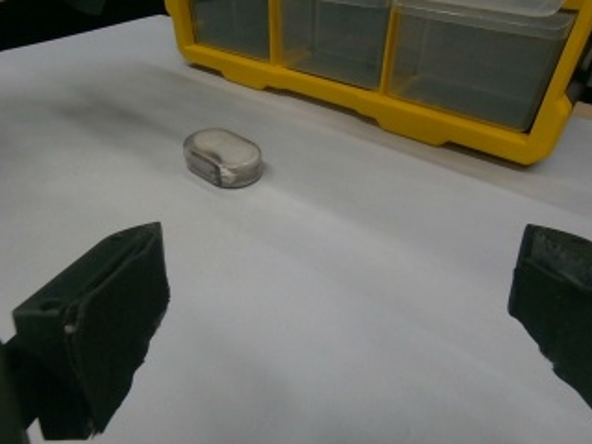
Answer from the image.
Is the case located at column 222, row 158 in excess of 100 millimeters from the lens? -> Yes
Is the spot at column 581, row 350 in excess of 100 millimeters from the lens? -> No
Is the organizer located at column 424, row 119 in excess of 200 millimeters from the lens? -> Yes
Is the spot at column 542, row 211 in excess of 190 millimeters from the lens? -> Yes
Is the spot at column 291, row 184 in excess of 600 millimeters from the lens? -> No
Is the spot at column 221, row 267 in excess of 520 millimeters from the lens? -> No
